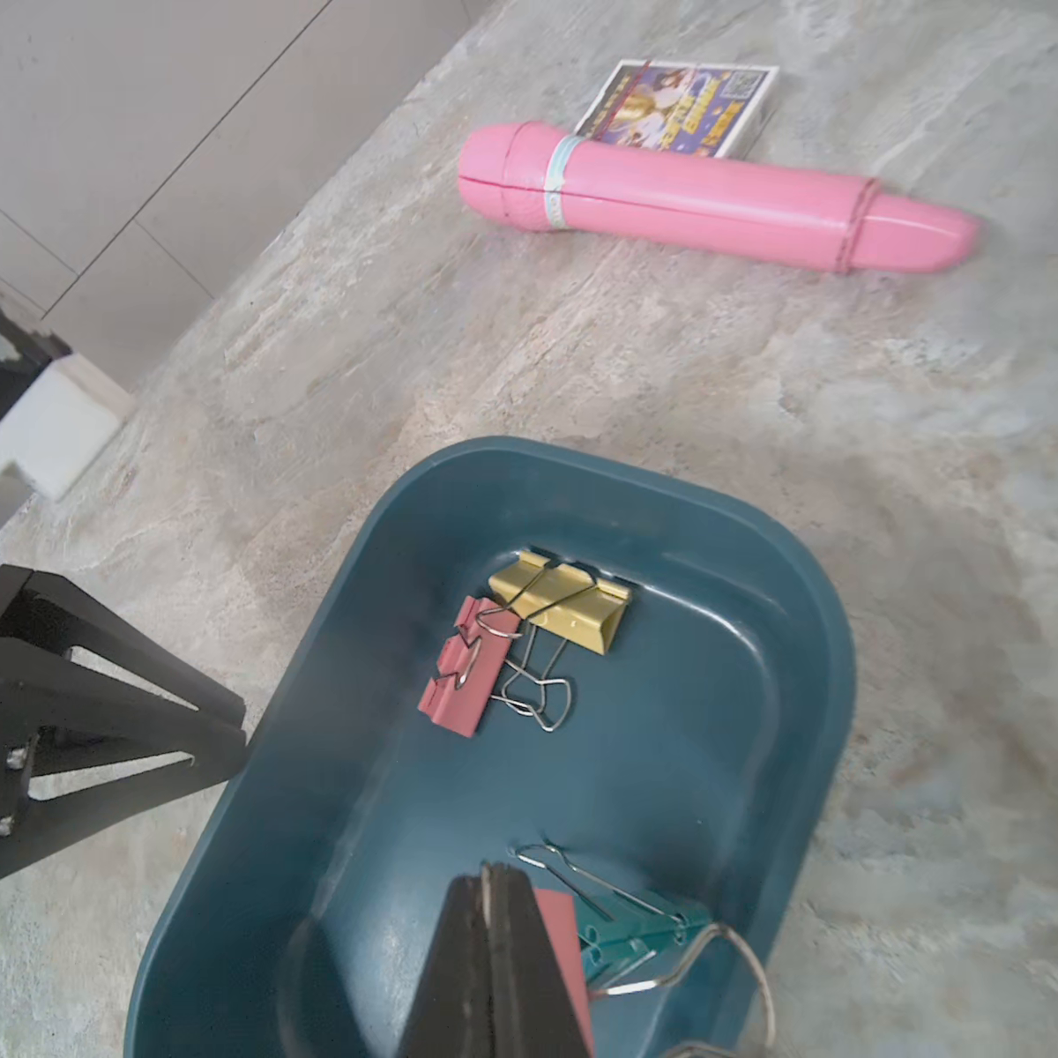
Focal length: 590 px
Input: How far apart are the pink clip near (472, 655) and the pink crayon-shaped tube near (537, 178) in real space, point to point?
a: 13.0 inches b: 29.6 inches c: 8.6 inches d: 19.6 inches
Output: c: 8.6 inches
Input: Do you know how wide the yellow clip near (542, 589) is?
a: 4.0 inches b: 2.1 inches c: 1.1 inches
Output: c: 1.1 inches
Input: If I'm looking through this camera, how far away is the pink clip near (472, 655)?
a: 42.9 inches b: 20.2 inches c: 9.5 inches
Output: c: 9.5 inches
Input: Real size comparison: the yellow clip near (542, 589) versus the pink crayon-shaped tube. Which is bigger?
a: the pink crayon-shaped tube b: the yellow clip
Output: a: the pink crayon-shaped tube
